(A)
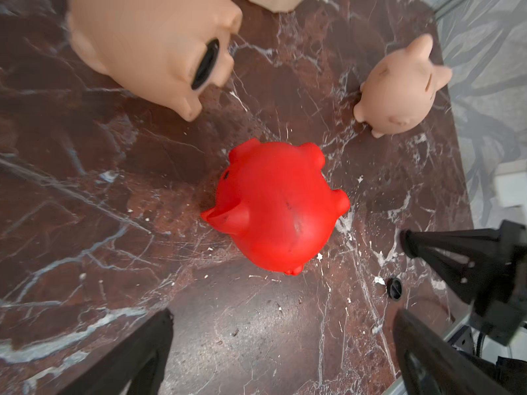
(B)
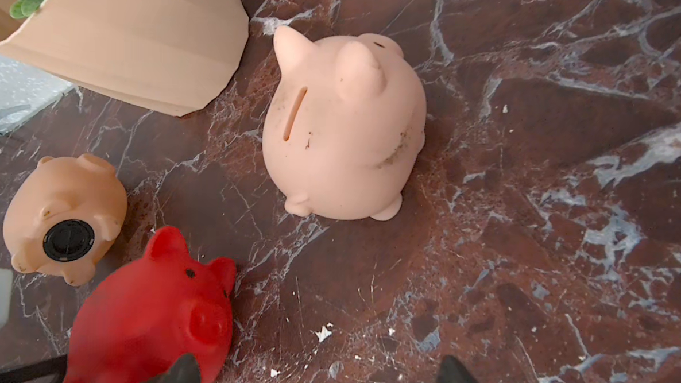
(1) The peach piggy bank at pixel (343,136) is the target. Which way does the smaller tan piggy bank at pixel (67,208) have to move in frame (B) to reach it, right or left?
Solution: right
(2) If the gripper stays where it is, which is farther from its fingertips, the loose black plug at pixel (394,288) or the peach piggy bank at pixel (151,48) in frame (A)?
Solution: the loose black plug
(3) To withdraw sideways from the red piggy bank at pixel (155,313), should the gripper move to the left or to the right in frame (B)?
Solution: right
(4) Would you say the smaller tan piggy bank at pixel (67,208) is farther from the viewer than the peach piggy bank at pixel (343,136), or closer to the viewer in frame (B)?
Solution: farther
